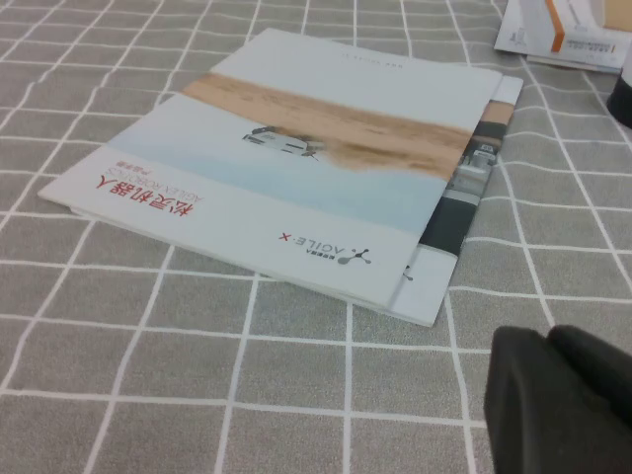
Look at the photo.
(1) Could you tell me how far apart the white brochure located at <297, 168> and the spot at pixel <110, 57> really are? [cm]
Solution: 23.2 cm
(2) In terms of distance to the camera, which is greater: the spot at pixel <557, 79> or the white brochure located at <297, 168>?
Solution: the spot at pixel <557, 79>
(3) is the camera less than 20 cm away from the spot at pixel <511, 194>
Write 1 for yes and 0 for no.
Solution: 0
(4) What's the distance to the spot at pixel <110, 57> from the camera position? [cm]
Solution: 50.5 cm
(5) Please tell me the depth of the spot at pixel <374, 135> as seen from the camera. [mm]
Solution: 408 mm
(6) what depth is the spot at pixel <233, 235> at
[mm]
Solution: 325 mm
